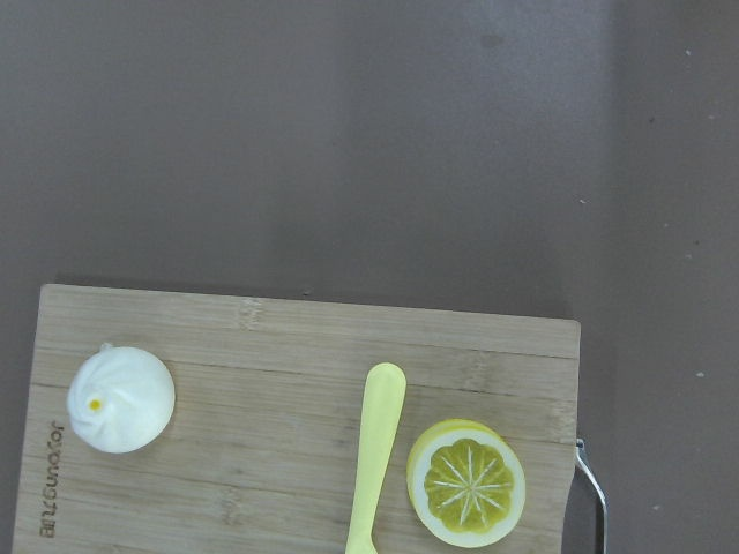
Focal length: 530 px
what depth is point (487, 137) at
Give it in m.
approximately 0.32 m
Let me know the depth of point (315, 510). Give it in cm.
approximately 30 cm
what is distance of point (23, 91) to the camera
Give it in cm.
approximately 38 cm
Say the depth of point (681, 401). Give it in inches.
approximately 11 in
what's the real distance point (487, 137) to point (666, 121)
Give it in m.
approximately 0.10 m
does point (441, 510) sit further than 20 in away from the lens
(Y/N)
N
